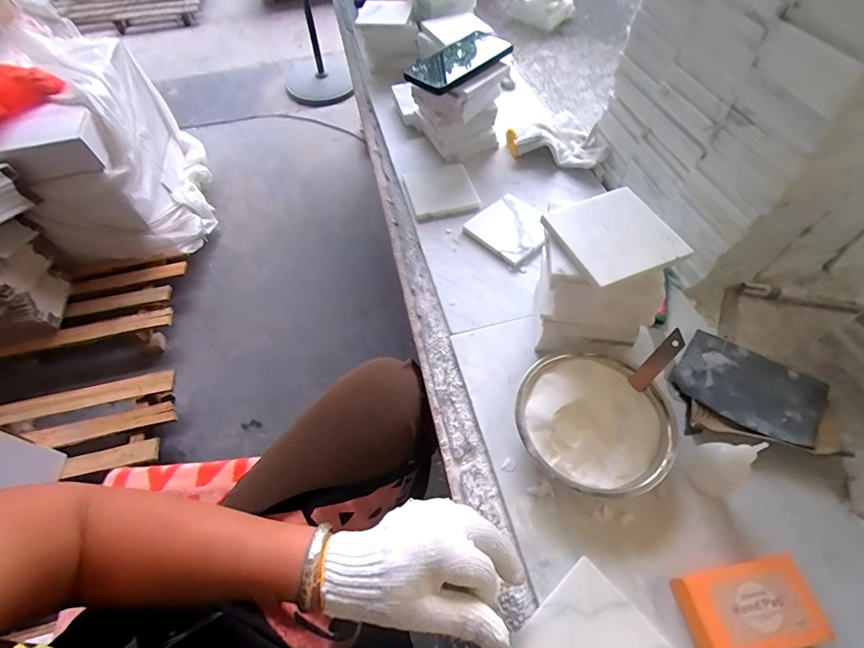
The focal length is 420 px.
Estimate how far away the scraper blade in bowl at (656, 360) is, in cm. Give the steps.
Endpoints: (682, 335), (633, 388)
Real size ≈ 7.3 cm
Size in pixels = √((682 - 633)² + (388 - 335)²) = 72 px
Distance from the camera = focal length · real size / size in pixels = 420 · 7.3 / 72 = 42.6 cm
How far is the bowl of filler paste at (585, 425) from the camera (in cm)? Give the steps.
Endpoints: (516, 425), (675, 425)
Real size ≈ 16.3 cm
Size in pixels = 675 - 516 = 159 px
Distance from the camera = focal length · real size / size in pixels = 420 · 16.3 / 159 = 43.1 cm
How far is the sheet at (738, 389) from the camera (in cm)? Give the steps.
Endpoints: (674, 364), (818, 426)
Real size ≈ 17.2 cm
Size in pixels = √((818 - 674)² + (426 - 364)²) = 157 px
Distance from the camera = focal length · real size / size in pixels = 420 · 17.2 / 157 = 46.0 cm
